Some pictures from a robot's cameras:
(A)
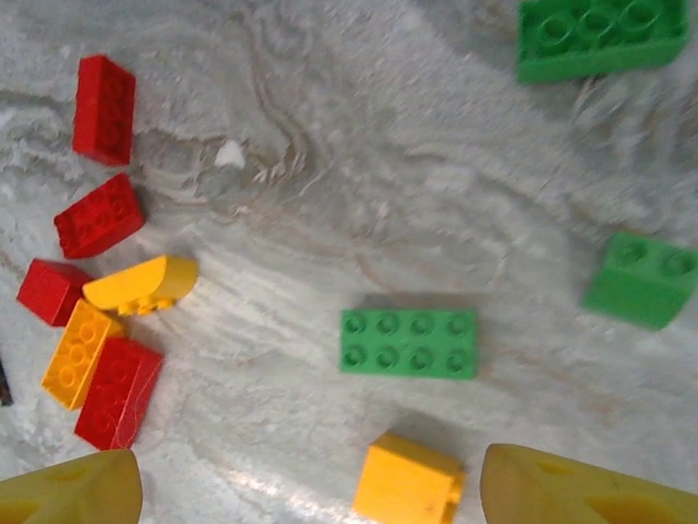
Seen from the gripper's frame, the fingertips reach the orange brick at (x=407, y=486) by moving 0.043 m right, 0.095 m down and 0.083 m forward.
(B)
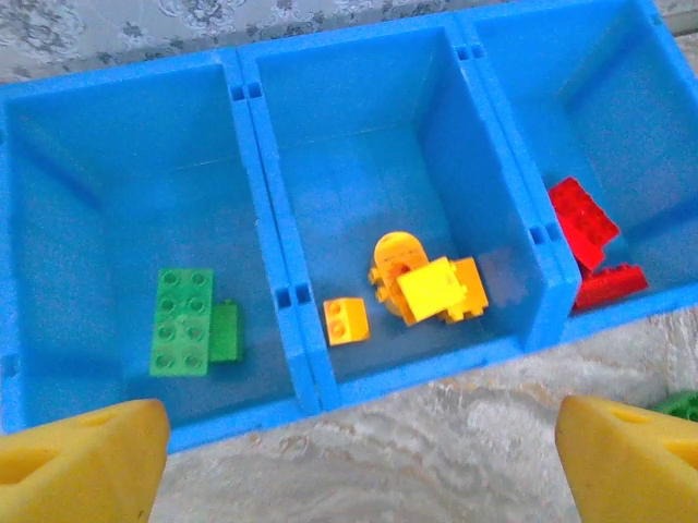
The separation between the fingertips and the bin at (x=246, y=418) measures 0.197 m.
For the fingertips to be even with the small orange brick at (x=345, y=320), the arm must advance 0.194 m.
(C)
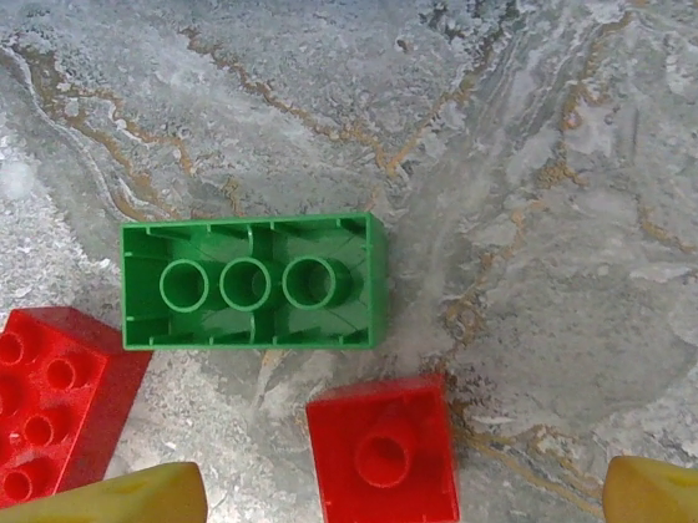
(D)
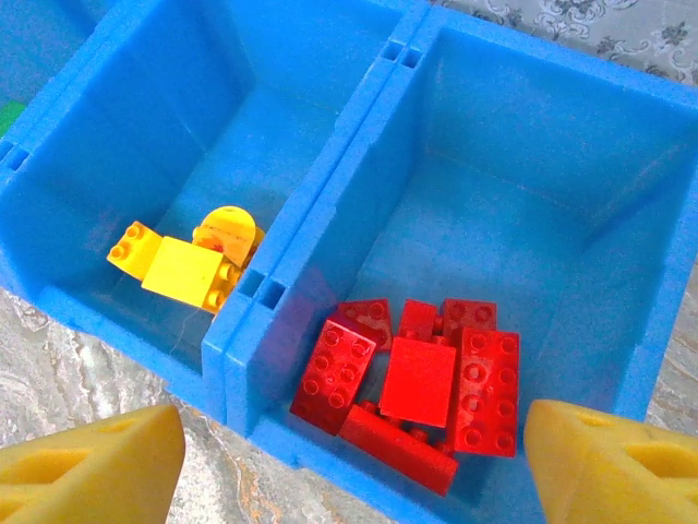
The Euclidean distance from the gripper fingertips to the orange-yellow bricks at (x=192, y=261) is 0.173 m.
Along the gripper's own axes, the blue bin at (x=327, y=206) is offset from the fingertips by 0.011 m left, 0.013 m up and 0.113 m forward.
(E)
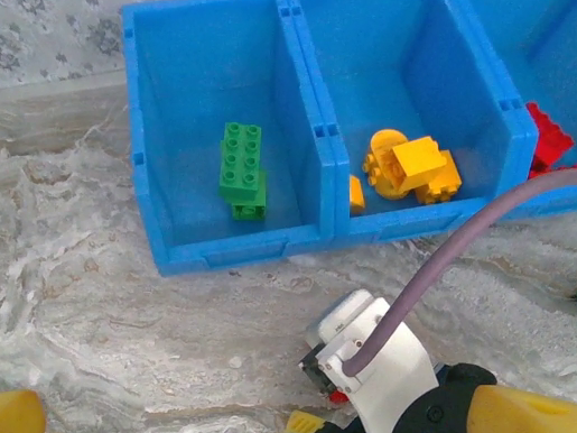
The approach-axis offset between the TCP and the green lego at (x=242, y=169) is 0.288 m.
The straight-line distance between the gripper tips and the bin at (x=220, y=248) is 0.279 m.
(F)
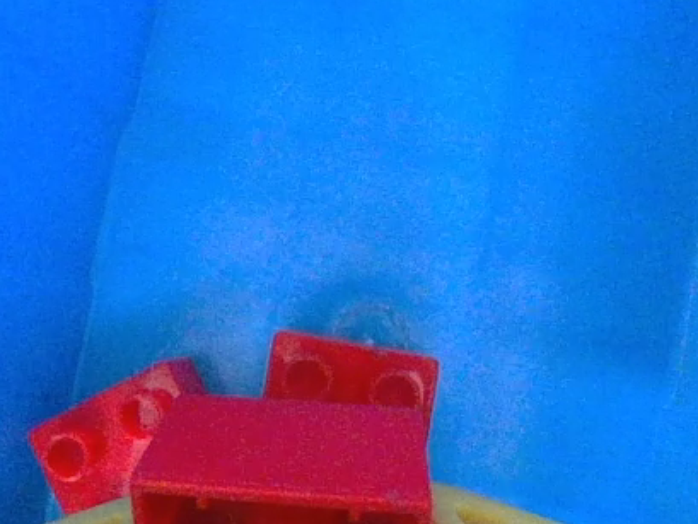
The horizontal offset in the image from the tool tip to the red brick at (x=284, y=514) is 0.001 m left.
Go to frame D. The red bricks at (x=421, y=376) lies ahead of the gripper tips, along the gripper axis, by 0.095 m.
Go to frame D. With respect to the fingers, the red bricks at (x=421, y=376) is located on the right.
